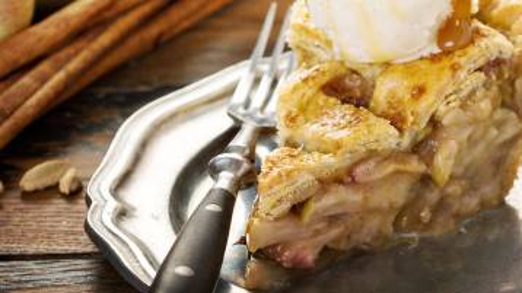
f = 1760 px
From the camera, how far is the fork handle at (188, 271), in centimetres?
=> 55.0 centimetres
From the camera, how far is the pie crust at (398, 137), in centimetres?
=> 60.6 centimetres
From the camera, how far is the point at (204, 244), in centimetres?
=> 56.7 centimetres
